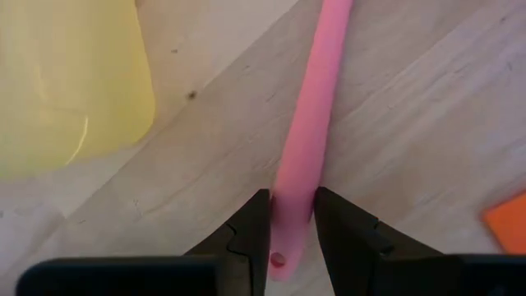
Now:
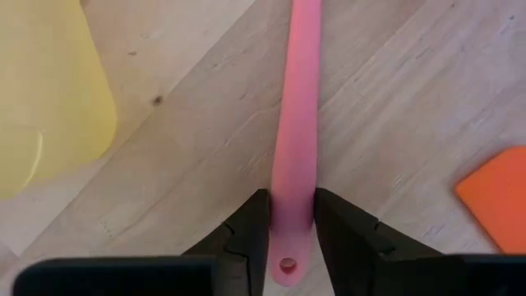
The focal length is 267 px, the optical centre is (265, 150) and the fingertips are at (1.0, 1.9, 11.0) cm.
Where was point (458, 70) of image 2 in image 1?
[505, 88]
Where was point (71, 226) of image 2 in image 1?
[109, 199]
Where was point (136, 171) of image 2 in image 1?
[167, 158]
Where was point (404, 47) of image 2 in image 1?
[443, 60]
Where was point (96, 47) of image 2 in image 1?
[145, 43]
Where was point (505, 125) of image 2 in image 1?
out of view
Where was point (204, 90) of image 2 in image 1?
[234, 89]
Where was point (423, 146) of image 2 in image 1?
[453, 166]
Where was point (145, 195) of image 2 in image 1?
[172, 181]
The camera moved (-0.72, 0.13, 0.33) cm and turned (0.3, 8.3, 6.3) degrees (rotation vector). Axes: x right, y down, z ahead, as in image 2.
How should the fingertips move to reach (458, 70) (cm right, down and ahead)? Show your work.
Match in image 1: (505, 88)
Lens distortion: small
Without the rotation = (505, 88) rotated by (-0.3, -8.3, -6.3) degrees = (436, 75)
Shift in x = 436 - 458 = -22 px
Pixels from centre = 436 - 265 = 171 px
Depth = (focal length · move right - pixels from centre · move ahead) / shift = (267 · (-0.72) - 171 · 0.33) / (-22) = (-192.24 - 56.43) / (-22) = -248.67 / (-22) = 11.3 cm
Right of the camera = (x - centre x) · depth / focal length = (458 - 265) · 11.3 / 267 = 8.2 cm
Down from the camera = (y - centre y) · depth / focal length = (70 - 150) · 11.3 / 267 = -3.4 cm
From the fingertips = (right, down, depth) - fingertips = (8.2, -3.4, 11.3) - (1.0, 1.9, 11.0) = (7.2, -5.3, 0.3) cm
If I closed now, would that point be between the fingertips? no
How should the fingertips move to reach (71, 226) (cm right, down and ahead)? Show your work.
Match in image 1: (109, 199)
Lens distortion: small
Without the rotation = (109, 199) rotated by (-0.3, -8.3, -6.3) degrees = (59, 226)
Shift in x = 59 - 71 = -12 px
Pixels from centre = 59 - 265 = -206 px
Depth = (focal length · move right - pixels from centre · move ahead) / shift = (267 · (-0.72) - (-206) · 0.33) / (-12) = (-192.24 - (-67.98)) / (-12) = -124.26 / (-12) = 10.4 cm
Right of the camera = (x - centre x) · depth / focal length = (71 - 265) · 10.4 / 267 = -7.6 cm
Down from the camera = (y - centre y) · depth / focal length = (226 - 150) · 10.4 / 267 = 3.0 cm
From the fingertips = (right, down, depth) - fingertips = (-7.6, 3.0, 10.4) - (1.0, 1.9, 11.0) = (-8.6, 1.1, -0.6) cm
If I closed now, would that point be between the fingertips? no
